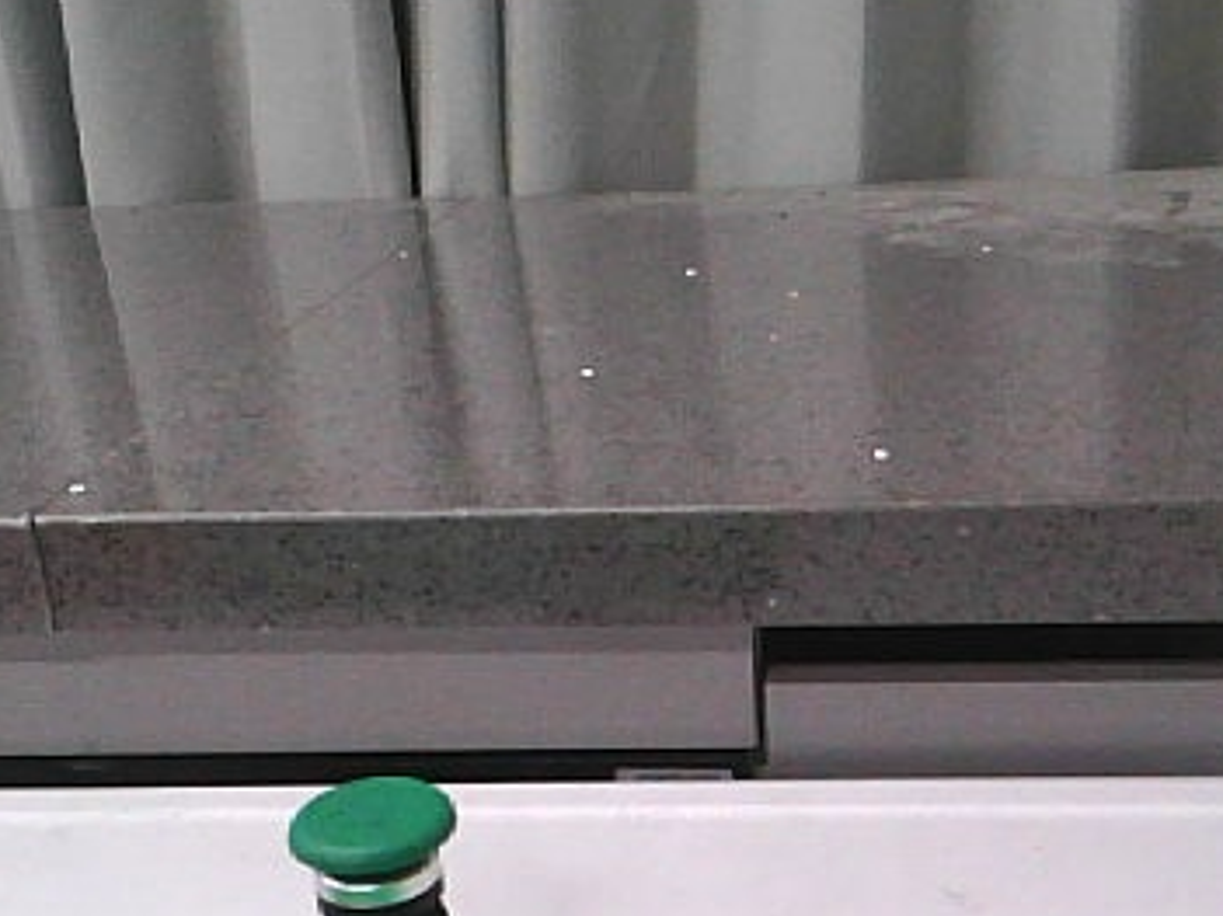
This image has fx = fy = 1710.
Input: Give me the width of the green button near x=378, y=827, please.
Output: I'd estimate 3.7 cm.
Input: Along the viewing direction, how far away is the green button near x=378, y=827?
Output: The depth is 39.2 cm.
